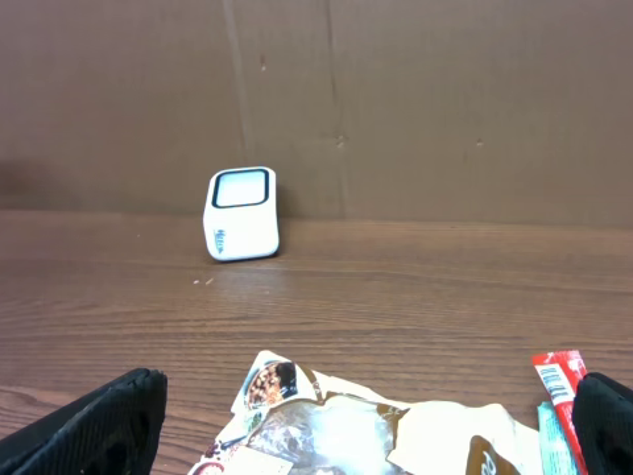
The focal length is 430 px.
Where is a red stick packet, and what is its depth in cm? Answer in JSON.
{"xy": [559, 380], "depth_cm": 28.6}
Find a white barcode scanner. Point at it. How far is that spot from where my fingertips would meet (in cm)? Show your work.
Where the fingertips would meet: at (369, 393), depth ~ 9.5 cm
White barcode scanner: at (241, 215), depth ~ 52.6 cm
Forward = object depth - fingertip depth = 52.6 - 9.5 = 43.1 cm
Right of the fingertips ~ -15.8 cm
Down from the fingertips ~ -5.9 cm
Straight-line distance = sqrt(forward**2 + right**2 + down**2) = sqrt(43.1**2 + (-15.8)**2 + (-5.9)**2) = 46.3 cm
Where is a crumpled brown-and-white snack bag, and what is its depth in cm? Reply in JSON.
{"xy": [388, 429], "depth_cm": 26.2}
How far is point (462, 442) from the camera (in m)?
0.245
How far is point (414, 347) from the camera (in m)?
0.380
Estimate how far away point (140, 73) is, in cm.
62.5
